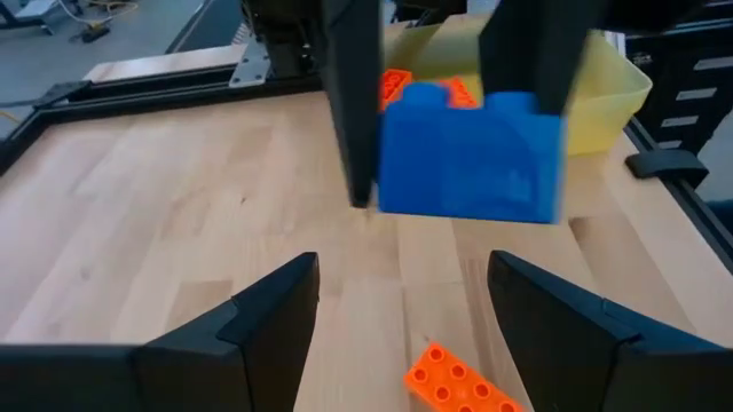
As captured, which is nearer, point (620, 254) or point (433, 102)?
point (433, 102)

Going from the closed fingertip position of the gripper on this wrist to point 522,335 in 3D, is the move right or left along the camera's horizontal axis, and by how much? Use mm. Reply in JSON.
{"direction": "right", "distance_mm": 26}

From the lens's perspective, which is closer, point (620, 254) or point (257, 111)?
point (620, 254)

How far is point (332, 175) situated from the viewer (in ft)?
1.237

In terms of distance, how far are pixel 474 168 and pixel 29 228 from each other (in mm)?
492

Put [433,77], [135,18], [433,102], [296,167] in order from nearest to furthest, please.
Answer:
1. [433,102]
2. [296,167]
3. [433,77]
4. [135,18]

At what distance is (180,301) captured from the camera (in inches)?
11.92

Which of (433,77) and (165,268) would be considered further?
(433,77)

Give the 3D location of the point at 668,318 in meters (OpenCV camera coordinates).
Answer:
(0.197, 0.072, 0.242)

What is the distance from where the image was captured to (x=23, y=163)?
0.468m

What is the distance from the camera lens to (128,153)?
45.2cm

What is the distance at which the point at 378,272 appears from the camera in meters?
0.296

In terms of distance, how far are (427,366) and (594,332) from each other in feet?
0.597

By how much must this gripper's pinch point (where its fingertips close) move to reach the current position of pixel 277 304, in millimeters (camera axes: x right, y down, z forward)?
(-28, 0, -36)

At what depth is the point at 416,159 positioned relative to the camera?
0.072 metres

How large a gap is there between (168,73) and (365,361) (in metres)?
0.511

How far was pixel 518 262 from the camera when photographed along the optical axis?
3.72 inches

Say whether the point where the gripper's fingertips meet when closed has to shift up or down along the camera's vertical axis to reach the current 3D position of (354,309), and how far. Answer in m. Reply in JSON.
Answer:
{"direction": "down", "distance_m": 0.056}

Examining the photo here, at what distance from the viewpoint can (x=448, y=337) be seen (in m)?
0.254

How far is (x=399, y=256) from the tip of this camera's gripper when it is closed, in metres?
0.195

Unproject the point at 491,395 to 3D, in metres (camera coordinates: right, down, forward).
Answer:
(0.070, 0.106, 0.210)

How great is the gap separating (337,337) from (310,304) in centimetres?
18.2

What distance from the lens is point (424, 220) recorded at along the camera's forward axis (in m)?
0.324

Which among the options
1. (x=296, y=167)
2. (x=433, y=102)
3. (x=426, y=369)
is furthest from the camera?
(x=296, y=167)

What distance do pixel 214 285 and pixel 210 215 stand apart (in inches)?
3.32

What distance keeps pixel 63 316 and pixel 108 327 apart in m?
0.049

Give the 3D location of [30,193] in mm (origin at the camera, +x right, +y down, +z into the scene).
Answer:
(-392, -18, 424)
